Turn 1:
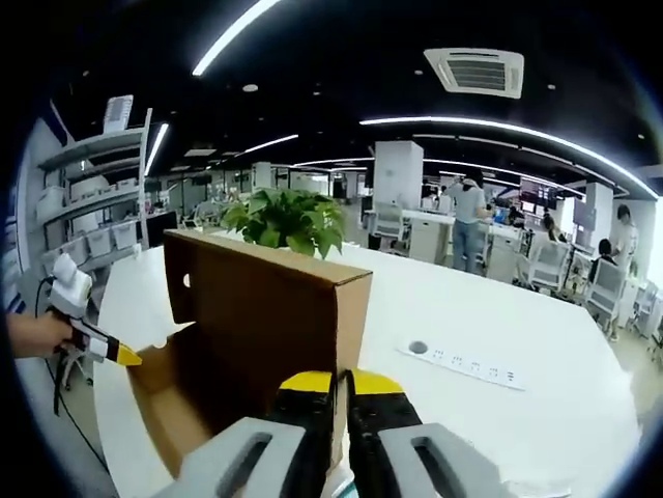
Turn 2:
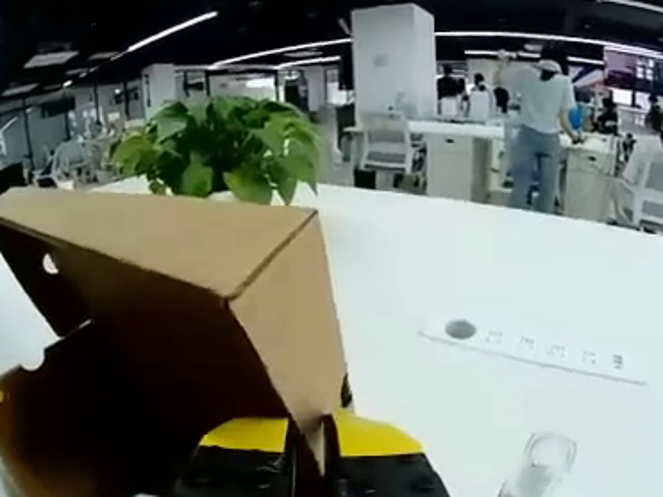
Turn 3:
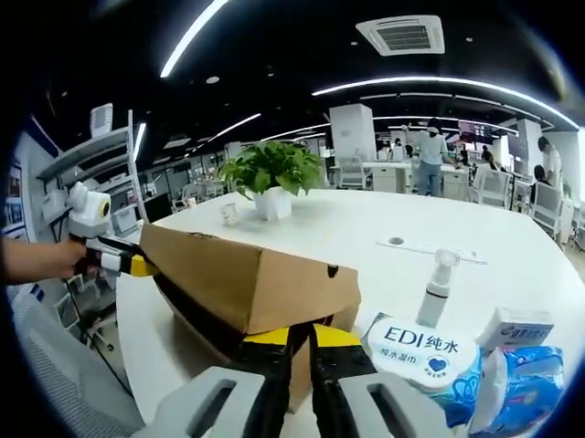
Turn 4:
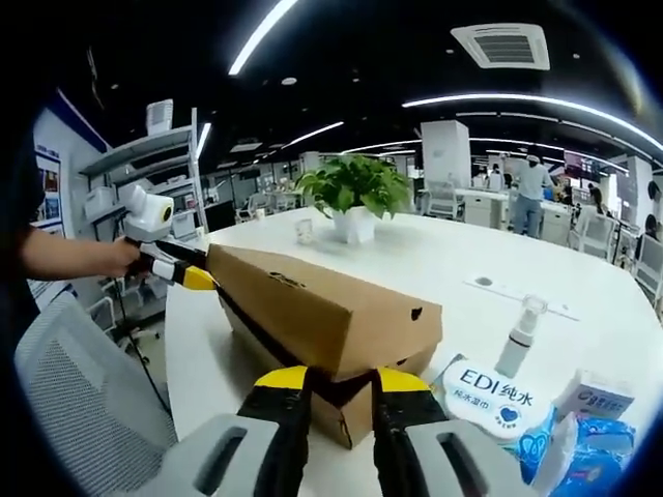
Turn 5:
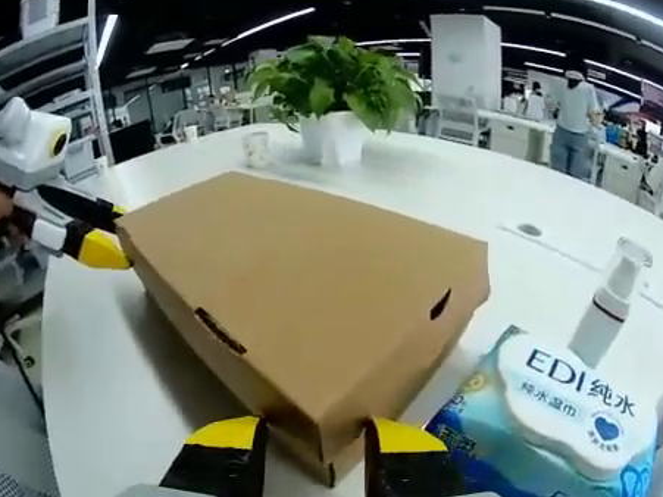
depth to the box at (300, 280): 0.14 meters
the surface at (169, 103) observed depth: 5.25 meters
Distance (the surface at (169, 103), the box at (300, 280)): 6.77 meters
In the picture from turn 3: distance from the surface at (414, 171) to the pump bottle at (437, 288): 2.96 meters
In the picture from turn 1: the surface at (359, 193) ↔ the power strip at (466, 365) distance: 5.57 meters
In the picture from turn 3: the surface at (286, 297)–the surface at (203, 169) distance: 6.71 meters
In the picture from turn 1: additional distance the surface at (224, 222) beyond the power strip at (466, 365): 0.23 meters
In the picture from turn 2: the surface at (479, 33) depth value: 5.11 meters
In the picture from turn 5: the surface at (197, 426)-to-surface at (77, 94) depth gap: 1.13 meters
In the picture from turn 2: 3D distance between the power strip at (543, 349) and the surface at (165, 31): 5.96 meters
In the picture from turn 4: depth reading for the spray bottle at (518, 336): 0.15 meters
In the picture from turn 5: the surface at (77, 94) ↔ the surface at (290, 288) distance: 2.20 meters
